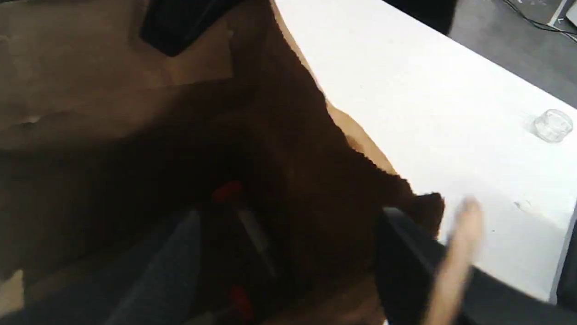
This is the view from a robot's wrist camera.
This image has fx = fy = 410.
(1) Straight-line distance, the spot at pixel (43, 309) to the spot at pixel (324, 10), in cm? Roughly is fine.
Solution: 67
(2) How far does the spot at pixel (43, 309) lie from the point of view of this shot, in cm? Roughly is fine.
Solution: 7
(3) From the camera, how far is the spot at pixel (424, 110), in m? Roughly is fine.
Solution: 0.58
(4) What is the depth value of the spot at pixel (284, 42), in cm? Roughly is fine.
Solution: 23
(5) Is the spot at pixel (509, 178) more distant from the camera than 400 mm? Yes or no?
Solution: yes
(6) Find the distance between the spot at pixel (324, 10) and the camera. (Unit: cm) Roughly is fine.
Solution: 67
